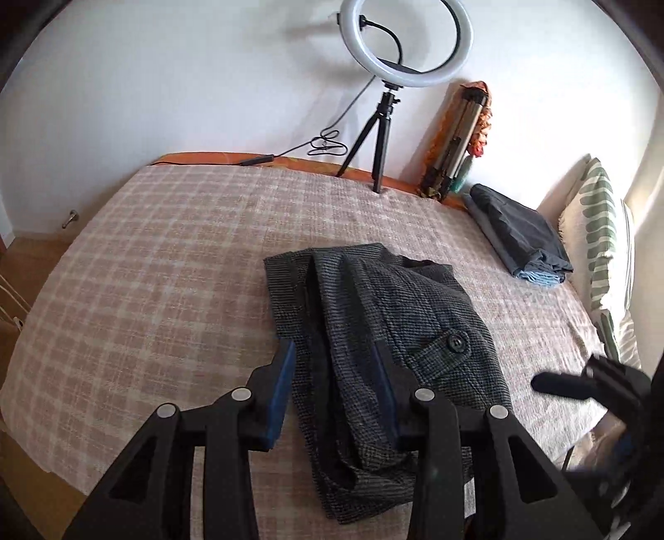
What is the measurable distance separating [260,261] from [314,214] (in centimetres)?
13.0

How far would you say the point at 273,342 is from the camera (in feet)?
0.726

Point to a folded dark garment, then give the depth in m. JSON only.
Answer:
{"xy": [523, 237], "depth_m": 0.431}

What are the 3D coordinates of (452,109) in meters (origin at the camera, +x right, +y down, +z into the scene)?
(0.273, -0.378, 0.429)

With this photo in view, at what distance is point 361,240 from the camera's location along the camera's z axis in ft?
1.168

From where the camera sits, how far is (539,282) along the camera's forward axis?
427 millimetres

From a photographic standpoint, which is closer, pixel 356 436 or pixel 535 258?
pixel 356 436

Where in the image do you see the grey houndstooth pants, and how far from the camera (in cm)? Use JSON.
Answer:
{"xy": [385, 329], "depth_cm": 19.8}

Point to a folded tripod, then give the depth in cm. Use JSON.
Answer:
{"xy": [457, 145], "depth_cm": 45.7}

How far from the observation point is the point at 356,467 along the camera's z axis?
0.383 feet

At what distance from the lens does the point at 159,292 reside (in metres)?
0.223

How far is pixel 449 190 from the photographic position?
512 millimetres

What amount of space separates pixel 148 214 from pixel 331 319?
1.022 ft

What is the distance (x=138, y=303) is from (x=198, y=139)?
44.7 cm

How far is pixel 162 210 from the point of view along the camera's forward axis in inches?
12.23

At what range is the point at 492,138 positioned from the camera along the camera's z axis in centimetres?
47.6

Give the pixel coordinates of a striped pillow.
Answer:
[601,240]

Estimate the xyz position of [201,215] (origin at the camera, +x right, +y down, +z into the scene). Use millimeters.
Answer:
(-181, -89, 318)

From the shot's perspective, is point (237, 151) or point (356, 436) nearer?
point (356, 436)

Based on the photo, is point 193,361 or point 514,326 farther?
point 514,326

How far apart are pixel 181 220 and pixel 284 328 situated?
0.734 ft
